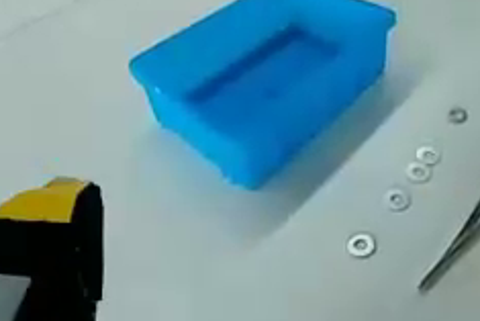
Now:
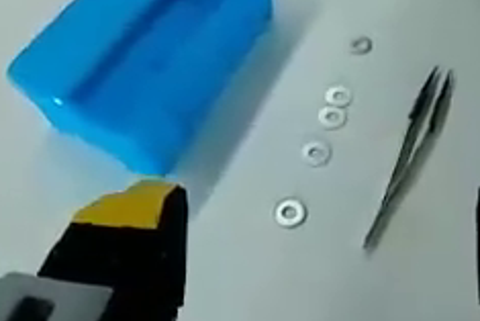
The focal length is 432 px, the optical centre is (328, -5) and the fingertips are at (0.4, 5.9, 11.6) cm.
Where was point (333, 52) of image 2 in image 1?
[432, 116]
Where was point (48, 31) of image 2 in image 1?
[174, 38]
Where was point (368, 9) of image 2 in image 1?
[470, 84]
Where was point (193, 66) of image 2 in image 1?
[304, 101]
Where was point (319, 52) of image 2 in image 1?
[419, 113]
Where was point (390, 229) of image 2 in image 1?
[447, 277]
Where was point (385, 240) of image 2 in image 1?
[440, 285]
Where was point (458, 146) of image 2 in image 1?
out of view
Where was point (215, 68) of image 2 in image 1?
[324, 108]
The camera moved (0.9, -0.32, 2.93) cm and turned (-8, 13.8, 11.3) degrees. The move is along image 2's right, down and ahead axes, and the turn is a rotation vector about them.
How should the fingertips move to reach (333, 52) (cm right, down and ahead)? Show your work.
Match in image 1: (432, 116)
Lens distortion: too large to triangulate
Estimated depth ~ 28.5 cm
Right of the camera = (x - centre x) * depth / focal length = (333 - 328) * 28.5 / 432 = 0.3 cm
Down from the camera = (y - centre y) * depth / focal length = (52 - (-5)) * 28.5 / 432 = 3.8 cm
From the fingertips = (right, down, depth) - fingertips = (0.3, 3.8, 28.5) - (0.4, 5.9, 11.6) = (-0.1, -2.1, 16.9) cm
Between the fingers? no
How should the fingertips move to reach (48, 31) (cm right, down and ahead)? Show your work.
Match in image 1: (174, 38)
Lens distortion: too large to triangulate
Estimated depth ~ 24.3 cm
Right of the camera ~ -18.7 cm
Down from the camera ~ 2.4 cm
From the fingertips = (right, down, depth) - fingertips = (-18.7, 2.4, 24.3) - (0.4, 5.9, 11.6) = (-19.1, -3.5, 12.7) cm
Between the fingers? no
